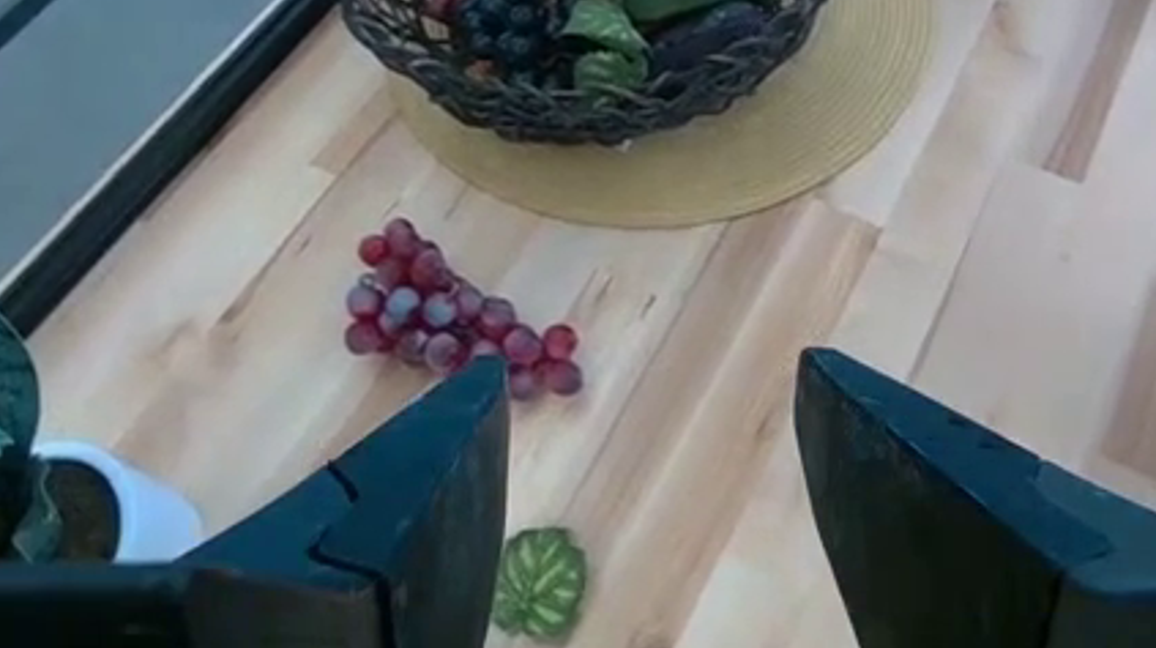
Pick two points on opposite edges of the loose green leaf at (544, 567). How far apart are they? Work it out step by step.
Actual span: about 4.9 cm
Edges: (531, 637), (552, 527)
Apparent span = sqrt((552 - 531)^2 + (637 - 527)^2) = 112 px
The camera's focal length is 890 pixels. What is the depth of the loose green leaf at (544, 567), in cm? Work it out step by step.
Depth = focal length * actual span / apparent span = 890 * 4.9 / 112 = 38.9 cm
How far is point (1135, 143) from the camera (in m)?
0.513
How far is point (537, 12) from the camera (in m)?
0.512
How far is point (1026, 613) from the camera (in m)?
0.061
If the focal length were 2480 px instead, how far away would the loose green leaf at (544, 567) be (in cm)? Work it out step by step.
Depth = focal length * actual span / apparent span = 2480 * 4.9 / 112 = 108.5 cm
